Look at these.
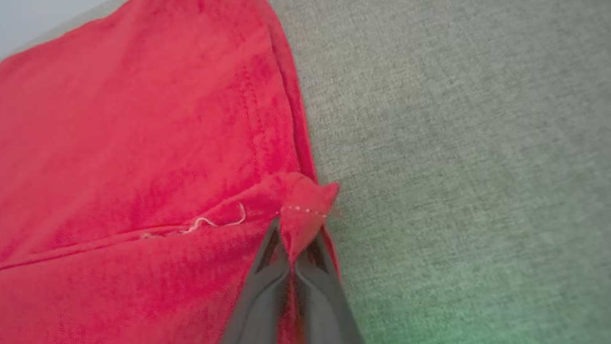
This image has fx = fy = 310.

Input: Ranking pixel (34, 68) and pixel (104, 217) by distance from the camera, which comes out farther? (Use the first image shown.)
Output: pixel (34, 68)
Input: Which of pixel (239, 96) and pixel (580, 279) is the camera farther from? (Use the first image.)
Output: pixel (239, 96)
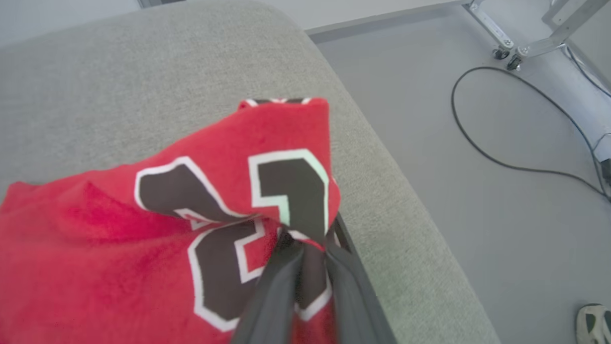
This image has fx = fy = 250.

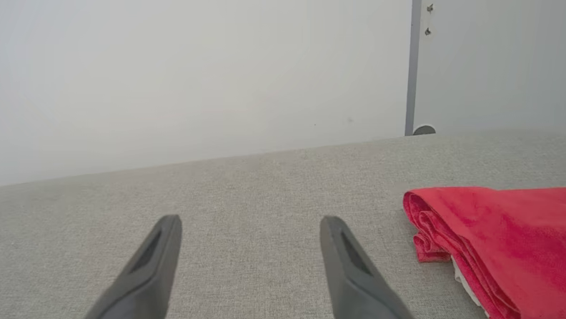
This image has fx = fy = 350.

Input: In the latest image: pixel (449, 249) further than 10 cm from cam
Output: yep
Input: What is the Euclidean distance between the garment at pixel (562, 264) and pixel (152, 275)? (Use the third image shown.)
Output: about 26.1 cm
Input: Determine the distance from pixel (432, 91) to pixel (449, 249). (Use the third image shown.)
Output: about 53.3 cm
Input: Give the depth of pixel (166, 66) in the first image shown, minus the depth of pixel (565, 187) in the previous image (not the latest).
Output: -42.5 cm
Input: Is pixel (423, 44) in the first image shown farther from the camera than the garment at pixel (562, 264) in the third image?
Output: nope
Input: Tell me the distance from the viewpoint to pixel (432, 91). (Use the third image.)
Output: about 72.3 cm
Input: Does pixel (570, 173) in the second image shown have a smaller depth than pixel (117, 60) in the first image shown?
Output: nope
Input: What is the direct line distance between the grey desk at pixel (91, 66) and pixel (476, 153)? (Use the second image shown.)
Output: about 71.7 cm
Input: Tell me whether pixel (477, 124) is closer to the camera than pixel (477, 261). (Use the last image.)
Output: nope
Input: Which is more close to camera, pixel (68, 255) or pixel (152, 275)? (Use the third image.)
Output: pixel (152, 275)
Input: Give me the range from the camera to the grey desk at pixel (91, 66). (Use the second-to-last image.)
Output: about 22.8 cm
